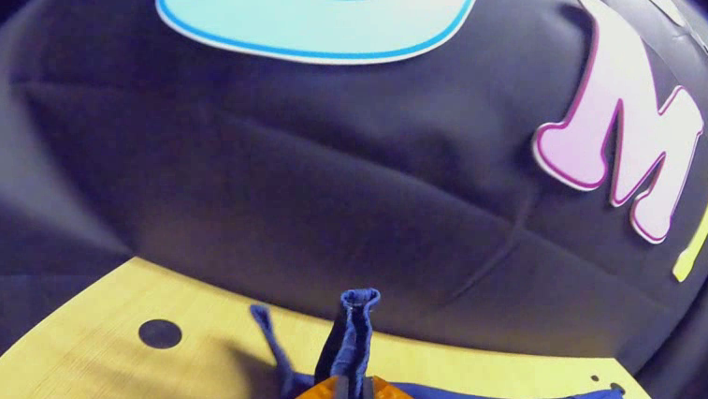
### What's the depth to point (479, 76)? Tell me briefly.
Around 18.5 centimeters.

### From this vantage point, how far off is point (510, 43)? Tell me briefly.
17.4 centimeters.

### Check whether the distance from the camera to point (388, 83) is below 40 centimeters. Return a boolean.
True

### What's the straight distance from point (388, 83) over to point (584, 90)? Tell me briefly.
Estimated: 16.3 centimeters.

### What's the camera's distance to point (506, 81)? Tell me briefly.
It's roughly 18.5 centimeters from the lens.

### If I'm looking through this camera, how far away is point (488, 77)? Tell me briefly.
Point (488, 77) sits about 18.5 centimeters away.

